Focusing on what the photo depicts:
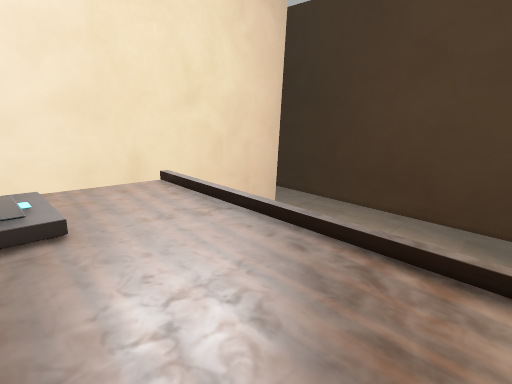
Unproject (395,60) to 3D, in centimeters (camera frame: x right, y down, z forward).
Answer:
(162.1, -152.8, 331.6)

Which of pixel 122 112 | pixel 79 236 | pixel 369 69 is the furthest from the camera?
pixel 369 69

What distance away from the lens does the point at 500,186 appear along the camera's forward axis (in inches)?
111.39

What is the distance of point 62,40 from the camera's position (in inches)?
60.35

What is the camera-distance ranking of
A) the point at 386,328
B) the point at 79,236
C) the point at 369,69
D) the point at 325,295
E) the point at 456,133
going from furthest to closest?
the point at 369,69 → the point at 456,133 → the point at 79,236 → the point at 325,295 → the point at 386,328

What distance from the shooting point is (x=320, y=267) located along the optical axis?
0.416 metres

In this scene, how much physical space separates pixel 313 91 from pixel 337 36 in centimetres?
73.7

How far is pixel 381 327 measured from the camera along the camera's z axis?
0.298m

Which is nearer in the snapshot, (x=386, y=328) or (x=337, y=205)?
(x=386, y=328)

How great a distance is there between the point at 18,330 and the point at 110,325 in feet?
0.269

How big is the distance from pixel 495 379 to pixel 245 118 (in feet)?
8.256

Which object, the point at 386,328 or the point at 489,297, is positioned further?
the point at 489,297

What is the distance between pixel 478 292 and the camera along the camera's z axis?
0.371 m

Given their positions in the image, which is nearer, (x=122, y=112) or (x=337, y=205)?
(x=122, y=112)

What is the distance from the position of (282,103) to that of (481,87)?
8.225 feet

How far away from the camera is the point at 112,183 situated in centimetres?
186.8

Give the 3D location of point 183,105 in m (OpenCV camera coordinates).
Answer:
(-0.540, -0.644, 2.125)

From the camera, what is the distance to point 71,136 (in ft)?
5.414

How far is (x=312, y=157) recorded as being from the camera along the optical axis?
14.035 feet

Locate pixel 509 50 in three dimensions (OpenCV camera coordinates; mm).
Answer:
(2350, -1312, 2646)

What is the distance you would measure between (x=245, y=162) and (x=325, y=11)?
261.1 cm

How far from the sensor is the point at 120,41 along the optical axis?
5.695 ft

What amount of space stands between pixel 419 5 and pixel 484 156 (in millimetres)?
1751
